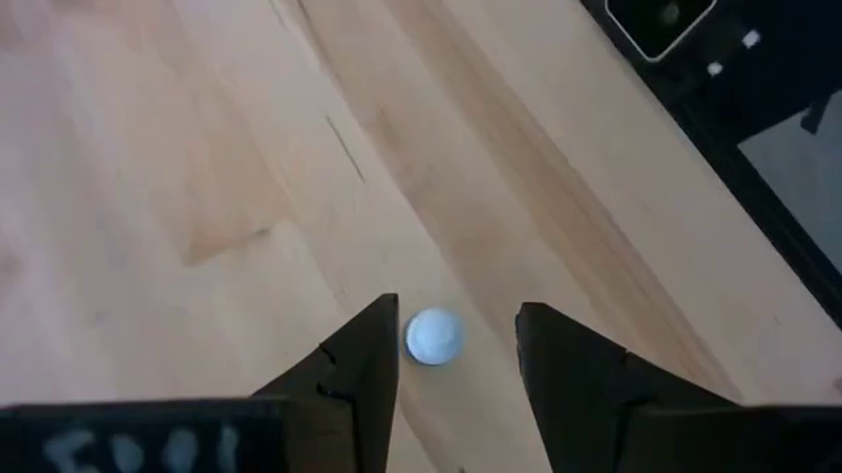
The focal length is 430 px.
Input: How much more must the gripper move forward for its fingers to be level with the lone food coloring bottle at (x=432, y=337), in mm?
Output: 14 mm
